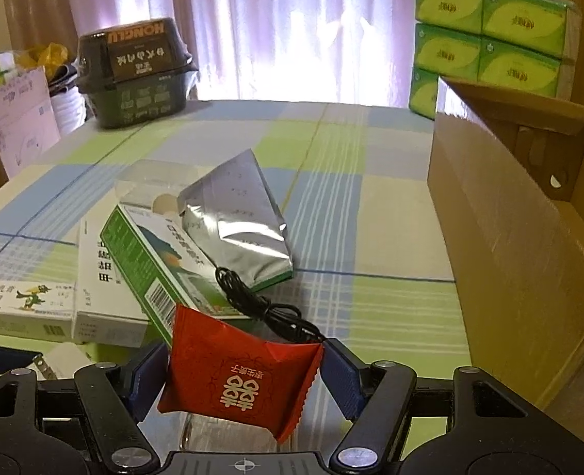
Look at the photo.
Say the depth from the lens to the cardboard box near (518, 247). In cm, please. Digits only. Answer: 17.9
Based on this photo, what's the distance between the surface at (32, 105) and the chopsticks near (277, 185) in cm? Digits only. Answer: Chopsticks not visible.
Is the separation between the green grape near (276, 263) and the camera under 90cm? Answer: Not in frame.
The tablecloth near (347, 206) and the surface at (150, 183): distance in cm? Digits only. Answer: 22.8
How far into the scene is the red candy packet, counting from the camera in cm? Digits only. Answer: 12.8
